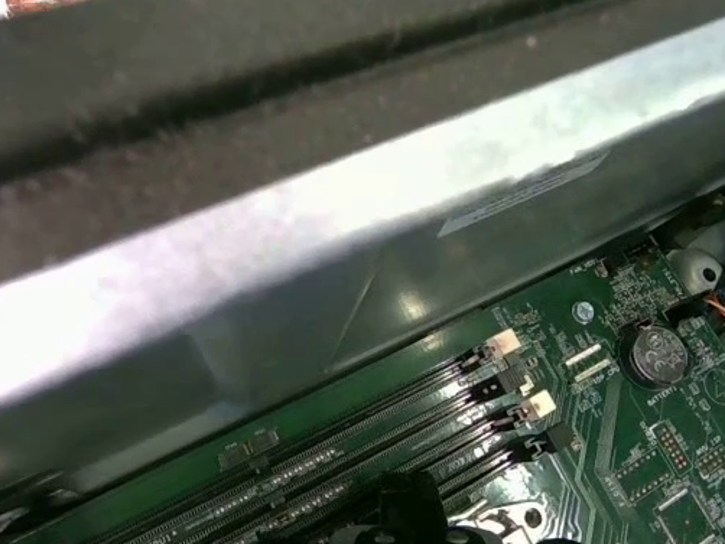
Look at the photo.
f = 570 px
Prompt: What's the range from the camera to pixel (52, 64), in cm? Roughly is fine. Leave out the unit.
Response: 3

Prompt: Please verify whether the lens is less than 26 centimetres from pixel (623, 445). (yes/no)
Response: yes

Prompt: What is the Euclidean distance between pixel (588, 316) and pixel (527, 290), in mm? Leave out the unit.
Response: 23

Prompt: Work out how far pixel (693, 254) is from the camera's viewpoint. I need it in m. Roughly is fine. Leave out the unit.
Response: 0.23

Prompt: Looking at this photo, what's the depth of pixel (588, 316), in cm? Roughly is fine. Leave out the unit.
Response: 19

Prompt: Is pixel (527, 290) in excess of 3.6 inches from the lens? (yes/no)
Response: yes

